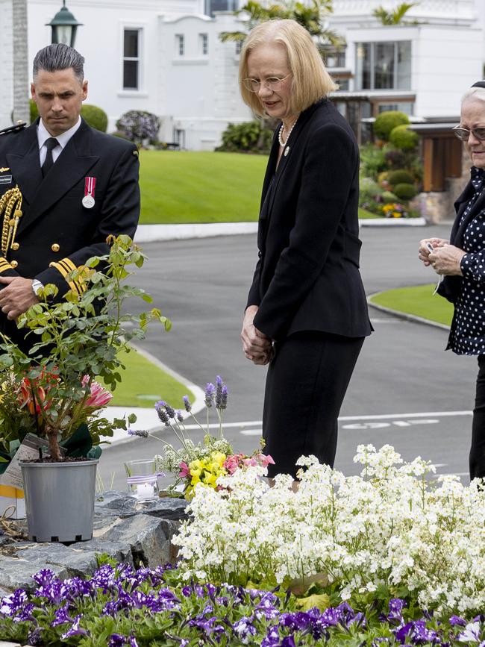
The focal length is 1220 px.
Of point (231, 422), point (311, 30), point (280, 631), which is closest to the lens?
point (280, 631)

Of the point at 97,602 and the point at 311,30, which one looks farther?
the point at 311,30

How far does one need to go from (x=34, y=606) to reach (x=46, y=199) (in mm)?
2085

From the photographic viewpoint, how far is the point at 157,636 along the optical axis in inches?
144

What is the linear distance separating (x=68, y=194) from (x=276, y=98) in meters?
1.16

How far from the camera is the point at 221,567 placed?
13.3 feet

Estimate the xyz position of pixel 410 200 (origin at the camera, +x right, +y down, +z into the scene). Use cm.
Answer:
(624, -458, 4541)

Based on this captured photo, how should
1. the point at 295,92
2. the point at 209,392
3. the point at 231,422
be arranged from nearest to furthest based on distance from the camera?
1. the point at 295,92
2. the point at 209,392
3. the point at 231,422

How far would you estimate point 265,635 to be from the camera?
138 inches

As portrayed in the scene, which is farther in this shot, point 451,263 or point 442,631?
point 451,263

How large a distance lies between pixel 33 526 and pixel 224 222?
33.0 m

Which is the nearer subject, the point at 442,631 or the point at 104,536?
the point at 442,631

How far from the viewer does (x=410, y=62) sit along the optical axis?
58.9m

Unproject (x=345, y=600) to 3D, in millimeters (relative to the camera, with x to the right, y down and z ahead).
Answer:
(321, 867, 3818)

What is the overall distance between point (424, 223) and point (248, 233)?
9057 millimetres

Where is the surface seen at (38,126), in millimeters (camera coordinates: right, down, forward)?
(-939, -906, 5609)

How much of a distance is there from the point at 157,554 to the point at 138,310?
55.0 feet

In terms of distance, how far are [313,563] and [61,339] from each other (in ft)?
4.63

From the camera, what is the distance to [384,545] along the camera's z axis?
3916 mm

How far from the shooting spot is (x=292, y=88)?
4.73 metres

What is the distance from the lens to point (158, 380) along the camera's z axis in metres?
14.9

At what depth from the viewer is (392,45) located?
195 feet

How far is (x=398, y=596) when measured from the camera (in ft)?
12.4
